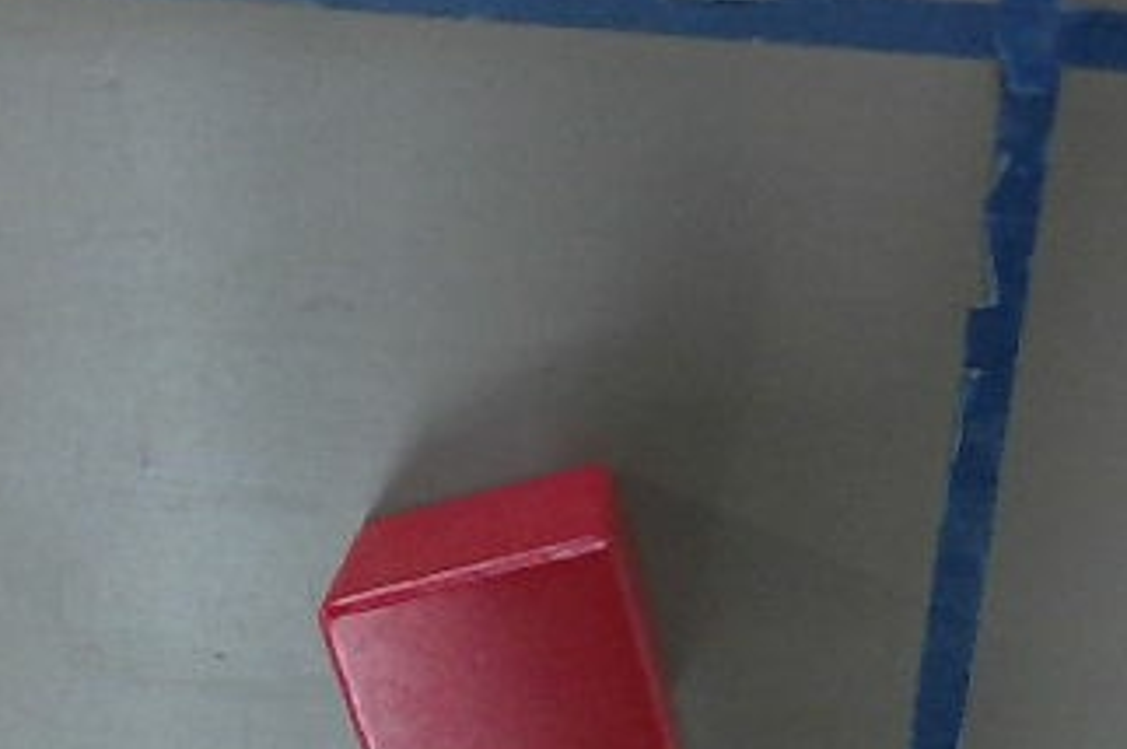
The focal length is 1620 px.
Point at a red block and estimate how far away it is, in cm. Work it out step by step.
Pixel: (481, 617)
Opposite edges: (353, 708), (649, 636)
Size in the image = sqrt((649 - 353)^2 + (708 - 636)^2) = 305 px
Actual size ≈ 4.9 cm
Depth = focal length * actual size / size in the image = 1620 * 4.9 / 305 = 26.0 cm
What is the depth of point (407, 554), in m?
0.271
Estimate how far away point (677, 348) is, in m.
0.290
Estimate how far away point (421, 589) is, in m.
0.254
